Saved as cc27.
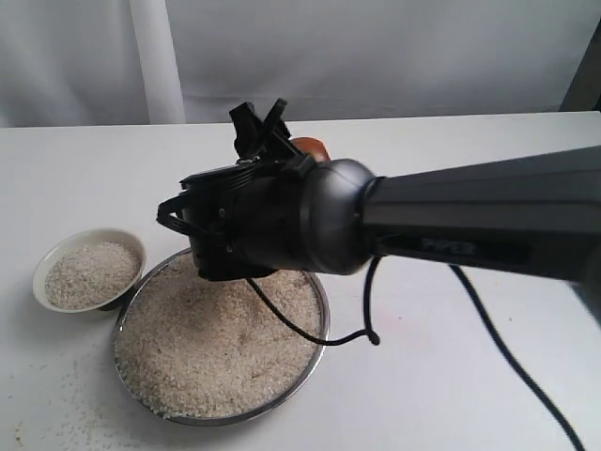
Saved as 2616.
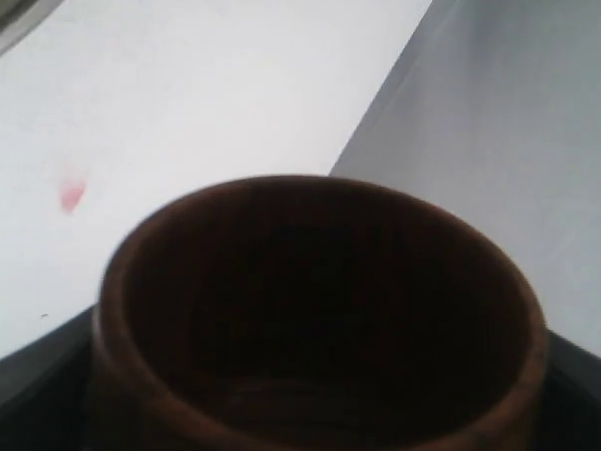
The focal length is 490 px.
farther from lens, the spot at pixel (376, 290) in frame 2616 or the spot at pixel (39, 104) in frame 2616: the spot at pixel (39, 104) in frame 2616
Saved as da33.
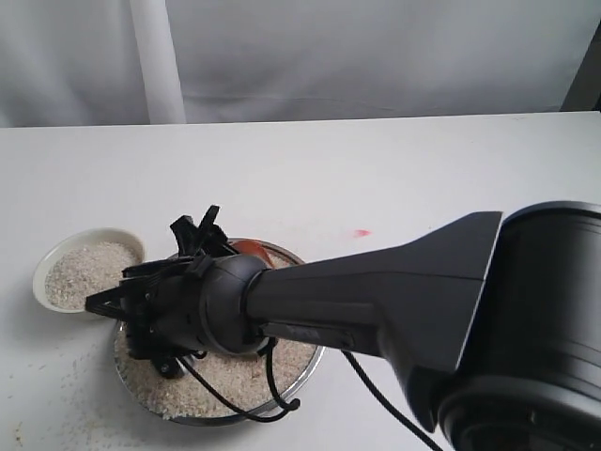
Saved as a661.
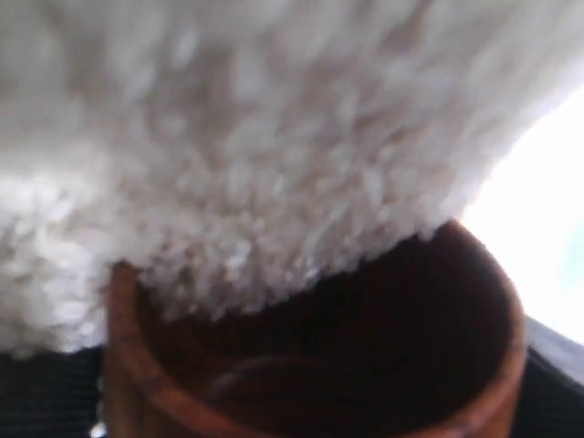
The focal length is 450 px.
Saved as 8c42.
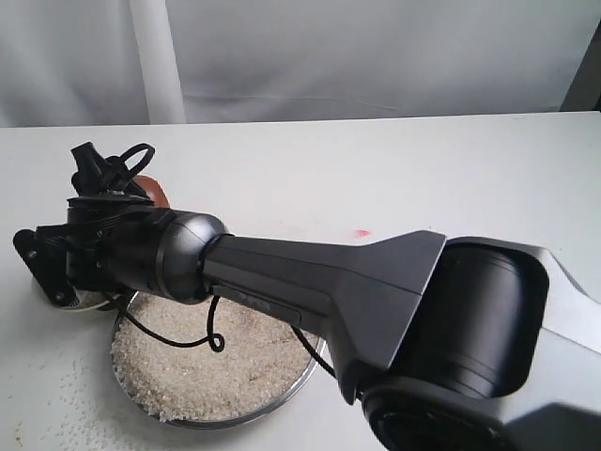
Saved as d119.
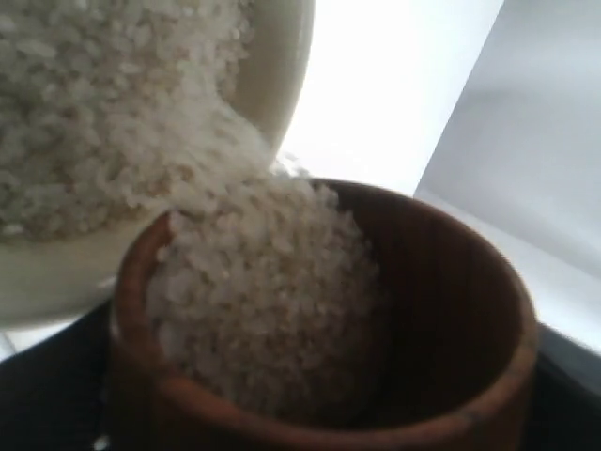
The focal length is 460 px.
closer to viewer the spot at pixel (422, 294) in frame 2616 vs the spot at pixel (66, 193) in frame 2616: the spot at pixel (422, 294) in frame 2616
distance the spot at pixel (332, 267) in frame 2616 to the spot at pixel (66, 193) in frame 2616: 19 centimeters
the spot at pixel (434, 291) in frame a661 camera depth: 11 centimeters
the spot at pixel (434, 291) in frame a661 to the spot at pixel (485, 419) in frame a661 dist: 4 centimeters
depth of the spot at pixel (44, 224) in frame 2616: 26 centimeters
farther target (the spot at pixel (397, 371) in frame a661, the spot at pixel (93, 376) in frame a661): the spot at pixel (397, 371) in frame a661
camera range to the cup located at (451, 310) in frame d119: 11 centimeters
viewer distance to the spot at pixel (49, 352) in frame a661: 8 centimeters
